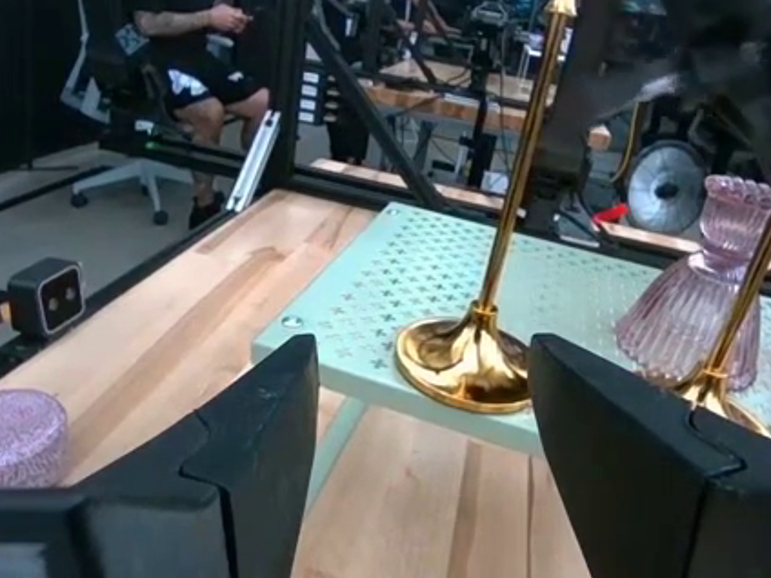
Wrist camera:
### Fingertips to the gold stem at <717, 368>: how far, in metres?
I'd put it at 0.178m.

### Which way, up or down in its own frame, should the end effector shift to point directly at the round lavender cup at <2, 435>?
Move down.

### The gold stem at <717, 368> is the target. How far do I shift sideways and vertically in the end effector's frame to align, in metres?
Go 0.124m to the right and 0.065m down.

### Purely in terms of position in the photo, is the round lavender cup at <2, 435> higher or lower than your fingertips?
The round lavender cup at <2, 435> is lower in the photo.

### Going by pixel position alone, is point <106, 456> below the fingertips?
Yes.

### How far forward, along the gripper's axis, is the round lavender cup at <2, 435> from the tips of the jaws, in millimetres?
Around 162mm to go.

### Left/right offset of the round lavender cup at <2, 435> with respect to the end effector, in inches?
From here, 8.2in to the left.

